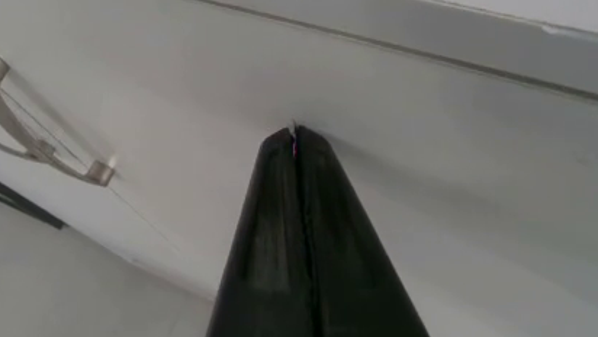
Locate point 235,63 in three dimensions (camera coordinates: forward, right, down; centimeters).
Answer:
(14.1, -1.9, -3.2)

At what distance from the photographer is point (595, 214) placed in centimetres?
13.7

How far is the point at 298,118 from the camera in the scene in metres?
0.15

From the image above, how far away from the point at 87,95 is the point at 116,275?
0.91m

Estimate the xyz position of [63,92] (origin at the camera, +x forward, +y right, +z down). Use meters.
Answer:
(0.214, -0.111, -0.036)

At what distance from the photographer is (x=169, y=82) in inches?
6.55

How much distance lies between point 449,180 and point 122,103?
135 millimetres

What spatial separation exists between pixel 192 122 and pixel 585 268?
14.9 cm

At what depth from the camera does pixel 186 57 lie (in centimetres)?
14.9

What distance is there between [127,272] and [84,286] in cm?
10.0

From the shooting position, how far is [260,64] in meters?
0.14

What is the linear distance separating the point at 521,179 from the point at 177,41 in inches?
4.22

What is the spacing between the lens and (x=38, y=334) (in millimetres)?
984

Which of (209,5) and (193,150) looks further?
(193,150)

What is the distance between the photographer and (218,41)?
136 millimetres

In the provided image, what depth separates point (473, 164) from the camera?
138 mm

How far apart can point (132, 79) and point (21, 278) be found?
3.532 feet

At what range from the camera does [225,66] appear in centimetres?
14.5

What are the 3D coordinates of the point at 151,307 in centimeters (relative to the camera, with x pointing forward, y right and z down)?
(98.3, -31.4, 29.3)

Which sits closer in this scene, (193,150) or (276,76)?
(276,76)
